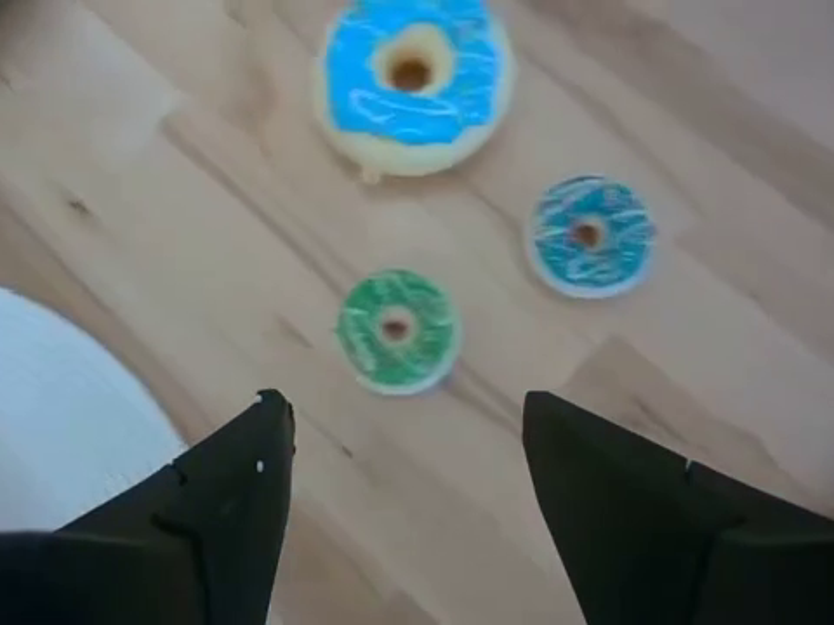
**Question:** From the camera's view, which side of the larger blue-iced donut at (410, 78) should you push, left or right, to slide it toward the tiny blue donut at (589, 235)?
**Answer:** left

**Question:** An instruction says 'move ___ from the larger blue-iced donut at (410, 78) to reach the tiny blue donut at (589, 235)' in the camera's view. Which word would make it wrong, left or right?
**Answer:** left

